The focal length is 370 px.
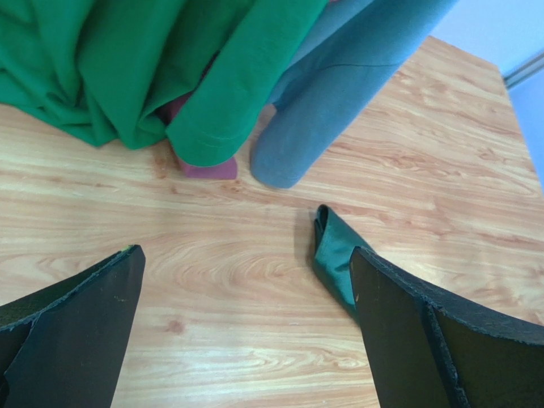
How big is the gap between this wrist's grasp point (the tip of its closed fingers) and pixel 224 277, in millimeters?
245

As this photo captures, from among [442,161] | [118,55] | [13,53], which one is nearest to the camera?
[118,55]

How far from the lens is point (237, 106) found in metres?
0.28

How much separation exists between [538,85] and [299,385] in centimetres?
89.1

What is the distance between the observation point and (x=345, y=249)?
1.432 ft

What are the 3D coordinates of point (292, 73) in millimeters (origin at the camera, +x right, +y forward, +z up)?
(18, 351, 123)

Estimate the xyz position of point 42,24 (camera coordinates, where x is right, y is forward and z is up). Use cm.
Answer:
(-17.7, 27.1, 13.8)

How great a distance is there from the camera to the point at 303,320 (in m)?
0.41

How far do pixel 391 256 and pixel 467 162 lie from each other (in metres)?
0.30

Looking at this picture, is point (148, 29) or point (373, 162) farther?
point (373, 162)

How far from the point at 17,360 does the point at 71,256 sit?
290mm

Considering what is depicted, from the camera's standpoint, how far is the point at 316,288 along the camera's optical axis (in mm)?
435

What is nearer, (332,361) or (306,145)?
(306,145)

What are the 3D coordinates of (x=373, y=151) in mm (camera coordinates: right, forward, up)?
(152, 570, 79)

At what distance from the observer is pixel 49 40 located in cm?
27.4

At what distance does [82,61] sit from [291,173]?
0.759 ft

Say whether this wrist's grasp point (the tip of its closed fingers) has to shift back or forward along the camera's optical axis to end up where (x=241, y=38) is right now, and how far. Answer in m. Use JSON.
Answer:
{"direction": "forward", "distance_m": 0.085}

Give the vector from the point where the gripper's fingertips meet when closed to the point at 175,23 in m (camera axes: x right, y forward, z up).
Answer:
(-0.059, 0.113, 0.151)

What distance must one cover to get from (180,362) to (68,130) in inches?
9.93

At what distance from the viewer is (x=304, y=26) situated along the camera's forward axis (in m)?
0.22

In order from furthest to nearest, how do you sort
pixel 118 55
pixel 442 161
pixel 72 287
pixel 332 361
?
pixel 442 161 > pixel 332 361 > pixel 118 55 > pixel 72 287

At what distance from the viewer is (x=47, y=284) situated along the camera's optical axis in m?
0.30

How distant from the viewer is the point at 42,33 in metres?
0.28

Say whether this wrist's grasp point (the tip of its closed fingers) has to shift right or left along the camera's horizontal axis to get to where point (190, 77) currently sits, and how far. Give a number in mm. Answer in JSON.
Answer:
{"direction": "left", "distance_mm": 54}

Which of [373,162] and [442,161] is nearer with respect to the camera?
[373,162]

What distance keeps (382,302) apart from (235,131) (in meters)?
0.22

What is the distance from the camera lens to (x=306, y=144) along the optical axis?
0.37m
